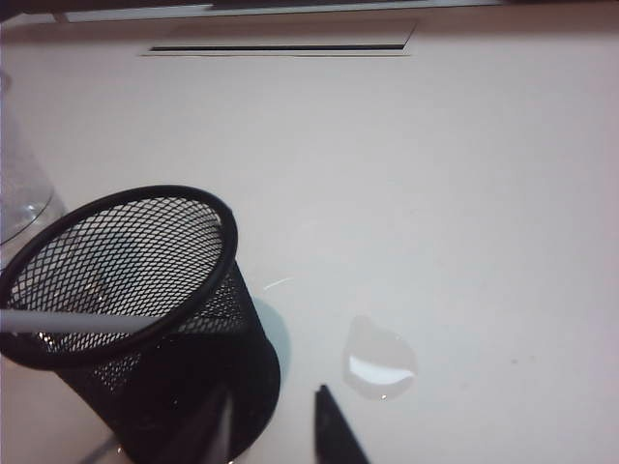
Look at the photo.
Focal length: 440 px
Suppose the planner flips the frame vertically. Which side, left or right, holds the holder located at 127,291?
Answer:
left
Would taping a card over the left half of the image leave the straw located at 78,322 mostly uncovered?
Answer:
no
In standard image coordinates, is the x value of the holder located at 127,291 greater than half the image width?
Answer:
no
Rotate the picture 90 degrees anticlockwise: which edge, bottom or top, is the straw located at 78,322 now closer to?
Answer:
bottom
